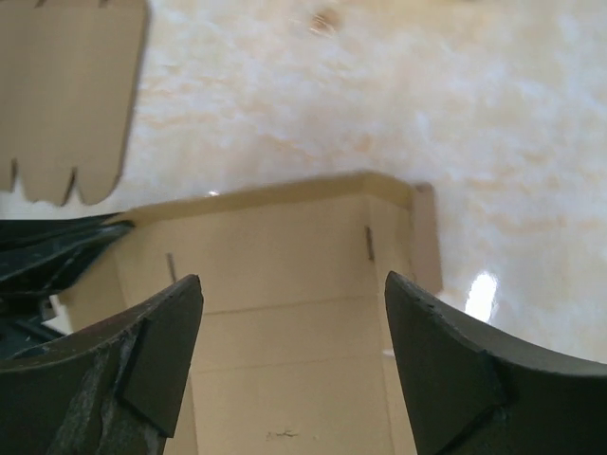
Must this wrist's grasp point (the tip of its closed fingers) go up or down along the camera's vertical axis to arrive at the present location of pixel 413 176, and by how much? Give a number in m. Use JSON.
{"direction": "up", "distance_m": 0.067}

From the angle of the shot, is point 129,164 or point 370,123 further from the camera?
point 129,164

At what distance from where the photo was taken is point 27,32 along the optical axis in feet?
1.360

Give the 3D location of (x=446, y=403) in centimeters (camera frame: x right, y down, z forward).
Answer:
(3.4, 4.2, 8.9)

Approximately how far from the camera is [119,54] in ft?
1.276

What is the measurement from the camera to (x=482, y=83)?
0.311m

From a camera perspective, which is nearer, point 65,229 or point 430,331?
point 430,331

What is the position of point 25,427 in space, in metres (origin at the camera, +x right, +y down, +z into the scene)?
(-0.042, 0.030, 0.055)

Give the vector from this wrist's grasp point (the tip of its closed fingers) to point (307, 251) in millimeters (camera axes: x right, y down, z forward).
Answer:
(7, -2, 174)

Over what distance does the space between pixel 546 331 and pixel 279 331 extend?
0.709 ft

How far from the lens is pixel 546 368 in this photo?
6.2cm

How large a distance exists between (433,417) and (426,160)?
0.843 feet

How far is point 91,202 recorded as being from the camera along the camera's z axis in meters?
0.393

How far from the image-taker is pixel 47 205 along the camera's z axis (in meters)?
0.409

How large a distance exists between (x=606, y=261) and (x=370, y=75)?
24.3 cm

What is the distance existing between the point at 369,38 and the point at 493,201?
0.182m

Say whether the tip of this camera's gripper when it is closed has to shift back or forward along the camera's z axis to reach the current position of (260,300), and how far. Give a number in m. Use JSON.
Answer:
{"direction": "forward", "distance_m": 0.179}

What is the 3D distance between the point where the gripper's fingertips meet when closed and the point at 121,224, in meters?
0.191

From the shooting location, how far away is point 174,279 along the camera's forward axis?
349 millimetres

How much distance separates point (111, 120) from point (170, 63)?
0.284 ft

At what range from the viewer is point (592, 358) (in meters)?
0.281

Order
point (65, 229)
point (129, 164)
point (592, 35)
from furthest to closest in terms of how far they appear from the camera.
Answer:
point (129, 164)
point (592, 35)
point (65, 229)

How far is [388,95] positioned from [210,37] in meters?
0.191

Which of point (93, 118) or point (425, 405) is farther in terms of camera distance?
point (93, 118)

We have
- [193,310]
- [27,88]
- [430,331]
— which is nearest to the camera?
[430,331]

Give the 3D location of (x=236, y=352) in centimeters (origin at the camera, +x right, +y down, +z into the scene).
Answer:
(-5.9, 10.8, 33.0)

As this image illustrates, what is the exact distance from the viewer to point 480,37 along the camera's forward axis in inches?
12.31
